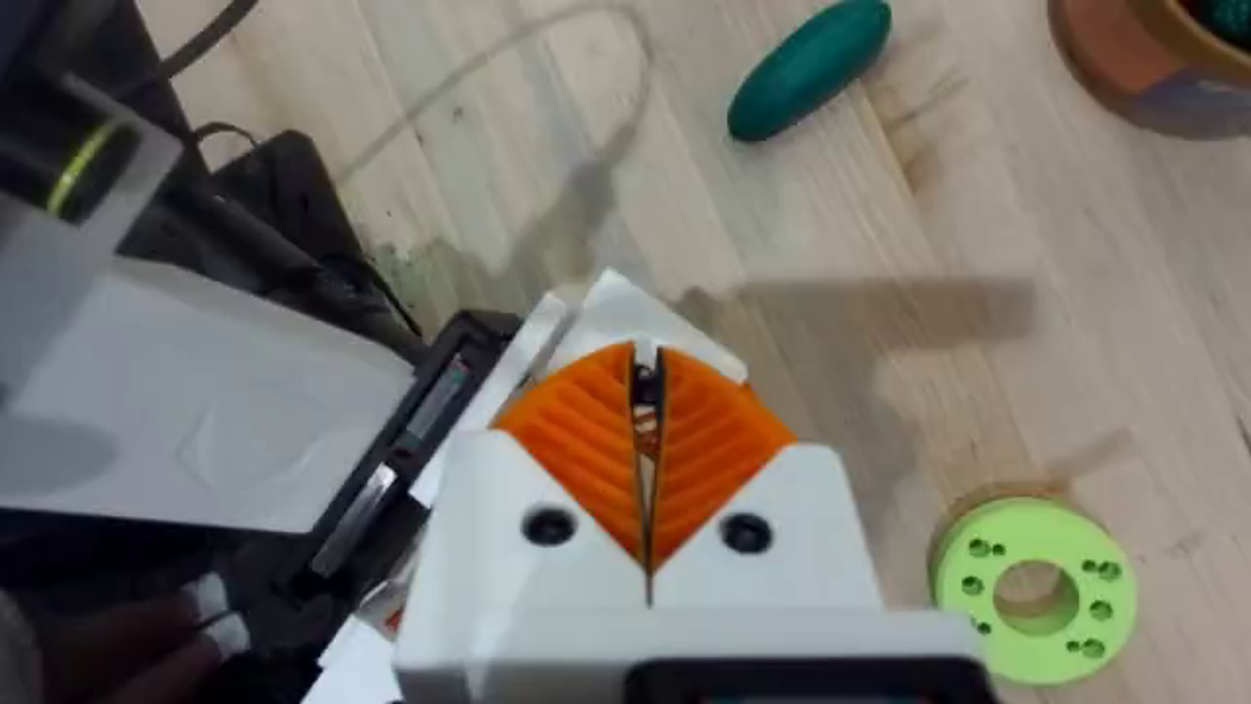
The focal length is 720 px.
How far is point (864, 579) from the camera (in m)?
0.104
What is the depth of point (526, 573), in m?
0.105
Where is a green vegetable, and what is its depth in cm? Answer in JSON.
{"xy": [812, 71], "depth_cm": 33.6}
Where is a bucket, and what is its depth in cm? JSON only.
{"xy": [1154, 57], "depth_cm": 28.1}
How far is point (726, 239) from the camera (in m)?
0.380
